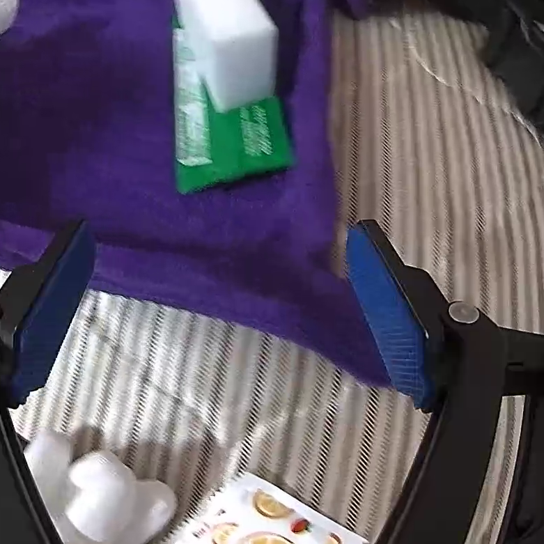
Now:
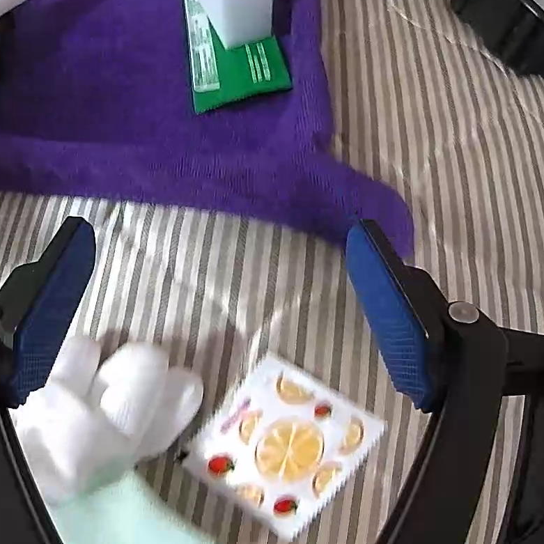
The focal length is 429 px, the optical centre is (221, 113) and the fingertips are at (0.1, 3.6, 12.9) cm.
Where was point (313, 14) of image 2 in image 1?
[321, 70]
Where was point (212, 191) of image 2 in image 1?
[197, 284]
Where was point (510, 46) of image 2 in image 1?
out of view
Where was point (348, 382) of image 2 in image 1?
[330, 499]
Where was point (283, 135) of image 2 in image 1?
[280, 222]
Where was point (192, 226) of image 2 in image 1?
[173, 326]
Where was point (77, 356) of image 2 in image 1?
[48, 449]
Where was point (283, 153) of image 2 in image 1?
[279, 244]
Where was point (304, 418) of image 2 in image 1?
[280, 532]
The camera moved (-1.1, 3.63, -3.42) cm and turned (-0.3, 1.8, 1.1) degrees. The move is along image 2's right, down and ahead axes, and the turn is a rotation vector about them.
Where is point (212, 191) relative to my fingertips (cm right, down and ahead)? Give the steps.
Same point in image 1: (197, 284)
Lens distortion: too large to triangulate
Estimated depth: about 19.0 cm
Right of the camera = (x - centre x) * depth / focal length = (212 - 221) * 19.0 / 429 = -0.4 cm
Down from the camera = (y - centre y) * depth / focal length = (191 - 113) * 19.0 / 429 = 3.5 cm
From the fingertips = (right, down, depth) - fingertips = (-0.4, 3.5, 19.0) - (0.1, 3.6, 12.9) = (-0.5, -0.1, 6.1) cm
Between the fingers? no
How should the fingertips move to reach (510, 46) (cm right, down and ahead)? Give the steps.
Same point in image 1: out of view, so can't triangulate
Estimated depth: about 22.1 cm
Right of the camera: about 18.0 cm
Down from the camera: about -4.2 cm
From the fingertips = (right, down, depth) - fingertips = (18.0, -4.2, 22.1) - (0.1, 3.6, 12.9) = (17.9, -7.8, 9.2) cm
Between the fingers? no
